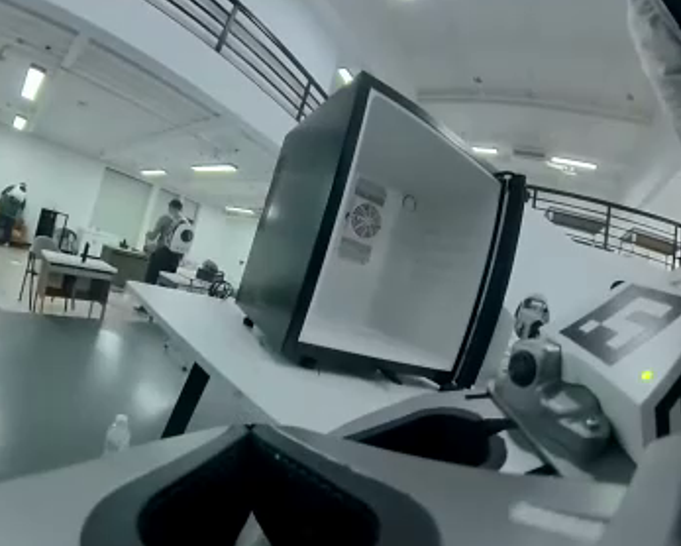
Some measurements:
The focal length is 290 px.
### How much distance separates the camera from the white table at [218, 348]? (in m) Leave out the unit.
0.39

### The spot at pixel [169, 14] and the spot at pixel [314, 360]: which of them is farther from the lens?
spot at pixel [169, 14]

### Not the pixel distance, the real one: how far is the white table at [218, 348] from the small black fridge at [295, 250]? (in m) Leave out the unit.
0.20

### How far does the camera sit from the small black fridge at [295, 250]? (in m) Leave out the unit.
0.47

